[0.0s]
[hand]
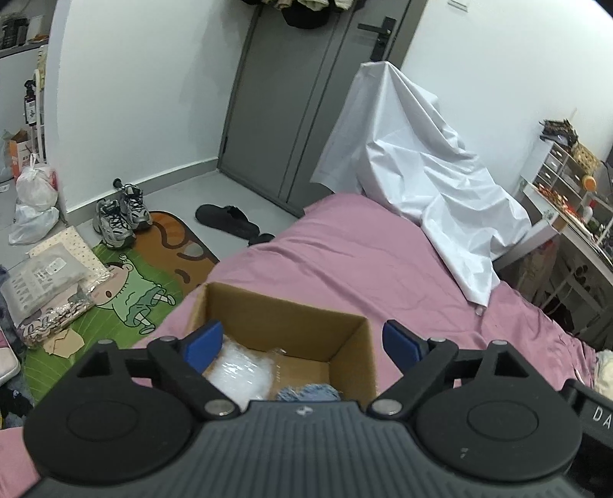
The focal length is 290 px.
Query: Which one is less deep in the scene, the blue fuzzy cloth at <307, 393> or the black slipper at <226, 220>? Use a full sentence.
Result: Between the blue fuzzy cloth at <307, 393> and the black slipper at <226, 220>, the one more in the foreground is the blue fuzzy cloth.
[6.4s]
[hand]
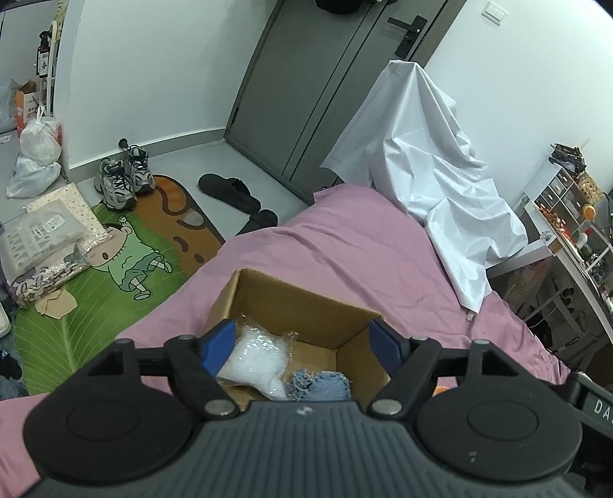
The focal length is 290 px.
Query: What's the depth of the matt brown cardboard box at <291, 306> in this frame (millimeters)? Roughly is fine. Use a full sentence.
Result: From where the picture was taken, the matt brown cardboard box at <291, 306> is about 267 mm away.
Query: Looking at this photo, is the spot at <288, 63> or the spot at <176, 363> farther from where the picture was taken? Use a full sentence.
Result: As for the spot at <288, 63> and the spot at <176, 363>, the farther away is the spot at <288, 63>.
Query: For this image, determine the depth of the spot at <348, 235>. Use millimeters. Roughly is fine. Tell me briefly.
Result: The depth of the spot at <348, 235> is 485 mm.
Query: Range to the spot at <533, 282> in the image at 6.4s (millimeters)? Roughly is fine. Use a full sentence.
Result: The z-distance from the camera to the spot at <533, 282> in the image at 6.4s is 777 mm.
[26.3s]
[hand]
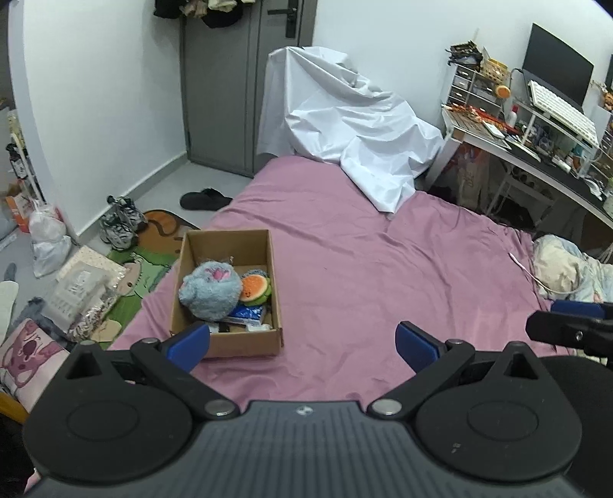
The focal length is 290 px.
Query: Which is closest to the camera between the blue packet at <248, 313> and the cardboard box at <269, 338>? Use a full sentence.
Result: The nearer to the camera, of the blue packet at <248, 313> and the cardboard box at <269, 338>, is the cardboard box.
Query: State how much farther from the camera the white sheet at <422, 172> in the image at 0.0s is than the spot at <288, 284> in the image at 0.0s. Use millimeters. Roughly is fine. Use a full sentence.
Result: Depth-wise, the white sheet at <422, 172> in the image at 0.0s exceeds the spot at <288, 284> in the image at 0.0s by 333 mm.
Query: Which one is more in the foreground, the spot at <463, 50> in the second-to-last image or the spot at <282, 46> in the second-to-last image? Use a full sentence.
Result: Of the spot at <463, 50> in the second-to-last image and the spot at <282, 46> in the second-to-last image, the shallower in depth is the spot at <463, 50> in the second-to-last image.
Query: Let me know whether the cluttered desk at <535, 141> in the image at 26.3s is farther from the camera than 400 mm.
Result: yes
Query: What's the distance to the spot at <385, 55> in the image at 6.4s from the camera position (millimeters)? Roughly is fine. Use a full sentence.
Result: The distance from the camera to the spot at <385, 55> in the image at 6.4s comes out to 874 mm.
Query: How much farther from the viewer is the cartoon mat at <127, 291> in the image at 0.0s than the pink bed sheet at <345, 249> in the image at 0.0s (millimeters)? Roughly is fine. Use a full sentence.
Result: The cartoon mat at <127, 291> in the image at 0.0s is farther from the camera than the pink bed sheet at <345, 249> in the image at 0.0s by 285 mm.
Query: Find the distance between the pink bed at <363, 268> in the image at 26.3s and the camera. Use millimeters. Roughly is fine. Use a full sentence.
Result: Along the camera's viewing axis, the pink bed at <363, 268> in the image at 26.3s is 549 mm out.
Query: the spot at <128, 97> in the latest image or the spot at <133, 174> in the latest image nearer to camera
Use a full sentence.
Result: Weighing the spot at <128, 97> in the latest image against the spot at <133, 174> in the latest image for camera distance, the nearer is the spot at <128, 97> in the latest image.
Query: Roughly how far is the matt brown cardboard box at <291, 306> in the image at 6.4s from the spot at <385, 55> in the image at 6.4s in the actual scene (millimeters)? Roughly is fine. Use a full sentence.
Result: Measured point to point, the matt brown cardboard box at <291, 306> in the image at 6.4s and the spot at <385, 55> in the image at 6.4s are 1073 mm apart.
